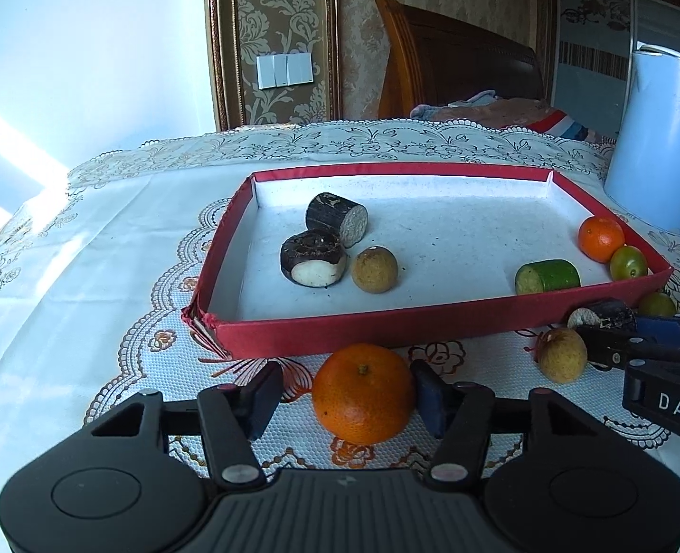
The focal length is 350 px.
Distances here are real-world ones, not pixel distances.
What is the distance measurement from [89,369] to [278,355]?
0.388ft

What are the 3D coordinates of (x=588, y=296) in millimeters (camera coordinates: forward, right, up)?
(172, 146, -11)

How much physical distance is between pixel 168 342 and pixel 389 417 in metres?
0.136

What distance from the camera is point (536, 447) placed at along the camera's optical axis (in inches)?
2.44

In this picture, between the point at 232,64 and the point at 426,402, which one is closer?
the point at 426,402

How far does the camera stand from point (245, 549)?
0.130ft

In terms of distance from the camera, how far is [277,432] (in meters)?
0.145

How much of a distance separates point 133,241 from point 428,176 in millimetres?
280

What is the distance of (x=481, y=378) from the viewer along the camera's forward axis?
6.51 inches

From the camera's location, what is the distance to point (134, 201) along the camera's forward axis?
35.9 cm

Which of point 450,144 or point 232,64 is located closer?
point 450,144

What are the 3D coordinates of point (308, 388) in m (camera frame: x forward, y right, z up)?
(0.164, -0.015, -0.054)

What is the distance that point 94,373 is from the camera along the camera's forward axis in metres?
0.165

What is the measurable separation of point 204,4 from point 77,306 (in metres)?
0.750

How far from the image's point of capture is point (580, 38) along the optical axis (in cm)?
223.7

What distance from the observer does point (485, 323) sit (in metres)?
0.175

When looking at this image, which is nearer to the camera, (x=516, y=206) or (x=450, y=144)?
(x=516, y=206)
